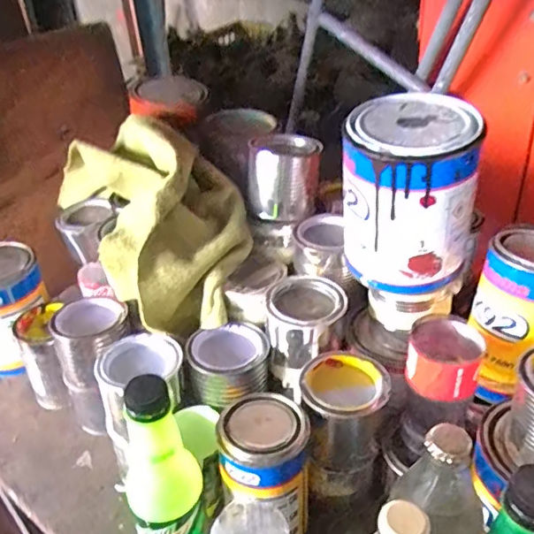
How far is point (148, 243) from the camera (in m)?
0.525
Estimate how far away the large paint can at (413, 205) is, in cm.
44.3
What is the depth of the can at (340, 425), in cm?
47.0
